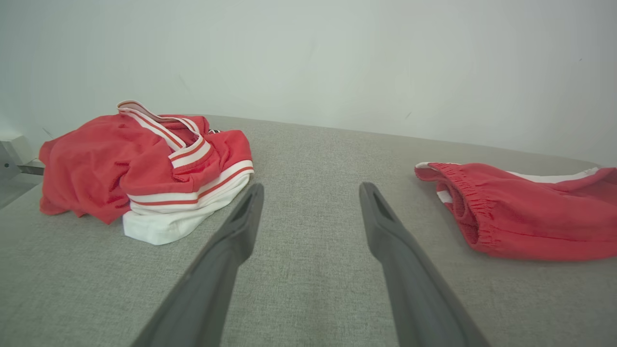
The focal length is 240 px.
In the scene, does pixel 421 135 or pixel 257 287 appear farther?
pixel 421 135

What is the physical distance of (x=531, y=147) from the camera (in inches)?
25.41

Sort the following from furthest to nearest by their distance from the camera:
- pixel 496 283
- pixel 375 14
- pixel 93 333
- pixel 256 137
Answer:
pixel 375 14 → pixel 256 137 → pixel 496 283 → pixel 93 333

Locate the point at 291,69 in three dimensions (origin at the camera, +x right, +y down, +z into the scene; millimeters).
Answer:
(-44, -278, 566)

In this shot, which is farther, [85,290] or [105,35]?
[105,35]

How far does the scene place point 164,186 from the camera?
0.20 m

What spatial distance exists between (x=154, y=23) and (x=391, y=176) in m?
0.63

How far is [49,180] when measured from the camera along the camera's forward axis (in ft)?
0.69

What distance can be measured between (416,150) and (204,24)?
0.54 meters

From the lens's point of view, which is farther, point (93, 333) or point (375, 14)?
point (375, 14)

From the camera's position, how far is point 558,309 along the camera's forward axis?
19.1 cm

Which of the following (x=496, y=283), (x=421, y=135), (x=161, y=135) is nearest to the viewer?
(x=496, y=283)

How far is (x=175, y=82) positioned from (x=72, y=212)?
47.1cm

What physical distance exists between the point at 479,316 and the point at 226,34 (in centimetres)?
65.9

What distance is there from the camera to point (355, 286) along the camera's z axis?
0.629ft

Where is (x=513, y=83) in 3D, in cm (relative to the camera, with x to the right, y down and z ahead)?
(50.8, -25.2, 56.2)

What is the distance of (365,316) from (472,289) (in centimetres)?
10.2

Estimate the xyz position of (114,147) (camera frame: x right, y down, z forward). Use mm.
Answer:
(-204, -37, 236)

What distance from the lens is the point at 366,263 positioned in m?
0.21

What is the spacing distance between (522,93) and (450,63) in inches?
8.46

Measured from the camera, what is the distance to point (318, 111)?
618 millimetres

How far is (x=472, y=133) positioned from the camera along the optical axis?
63.6cm

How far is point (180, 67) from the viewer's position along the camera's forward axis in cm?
56.7
